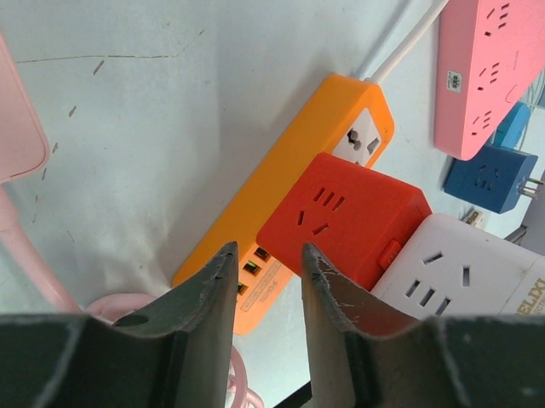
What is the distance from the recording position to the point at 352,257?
0.154 metres

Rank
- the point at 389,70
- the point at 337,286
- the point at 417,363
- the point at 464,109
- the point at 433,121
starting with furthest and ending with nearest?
the point at 433,121 > the point at 464,109 > the point at 389,70 > the point at 337,286 > the point at 417,363

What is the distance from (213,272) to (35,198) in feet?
0.279

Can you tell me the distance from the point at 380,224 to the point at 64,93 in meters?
0.133

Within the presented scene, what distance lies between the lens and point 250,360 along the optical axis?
286mm

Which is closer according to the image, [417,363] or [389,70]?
[417,363]

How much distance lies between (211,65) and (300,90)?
5.9 centimetres

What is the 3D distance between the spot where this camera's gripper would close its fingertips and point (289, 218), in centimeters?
3.6

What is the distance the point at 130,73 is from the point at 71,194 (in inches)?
2.16

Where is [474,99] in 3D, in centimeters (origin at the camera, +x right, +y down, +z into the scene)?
(15.9, -8.2, 28.5)

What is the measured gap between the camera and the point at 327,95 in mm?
208

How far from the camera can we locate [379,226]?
0.154 meters

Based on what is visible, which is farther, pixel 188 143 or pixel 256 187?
pixel 256 187

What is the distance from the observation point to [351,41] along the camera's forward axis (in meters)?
0.217

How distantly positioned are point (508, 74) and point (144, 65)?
0.285 meters

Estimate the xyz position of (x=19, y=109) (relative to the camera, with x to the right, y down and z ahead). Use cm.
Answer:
(-7.2, -2.7, 10.3)

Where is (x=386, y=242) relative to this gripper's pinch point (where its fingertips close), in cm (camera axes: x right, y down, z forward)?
(4.9, -0.3, 0.5)

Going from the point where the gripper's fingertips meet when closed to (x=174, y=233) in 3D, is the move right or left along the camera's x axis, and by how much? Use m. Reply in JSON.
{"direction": "left", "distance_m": 0.050}

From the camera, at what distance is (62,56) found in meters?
0.129

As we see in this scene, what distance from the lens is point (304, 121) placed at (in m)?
0.209

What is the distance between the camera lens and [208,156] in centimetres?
18.5

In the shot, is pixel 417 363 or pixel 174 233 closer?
pixel 417 363

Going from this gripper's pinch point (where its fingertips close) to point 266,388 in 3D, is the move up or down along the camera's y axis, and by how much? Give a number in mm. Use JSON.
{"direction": "down", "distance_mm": 144}

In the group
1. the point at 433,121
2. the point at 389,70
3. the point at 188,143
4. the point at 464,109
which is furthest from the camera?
the point at 433,121

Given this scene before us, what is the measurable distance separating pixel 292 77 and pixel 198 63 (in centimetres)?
5.8

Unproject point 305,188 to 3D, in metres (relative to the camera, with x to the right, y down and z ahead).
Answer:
(0.017, -0.008, 0.185)

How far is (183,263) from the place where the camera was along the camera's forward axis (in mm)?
203
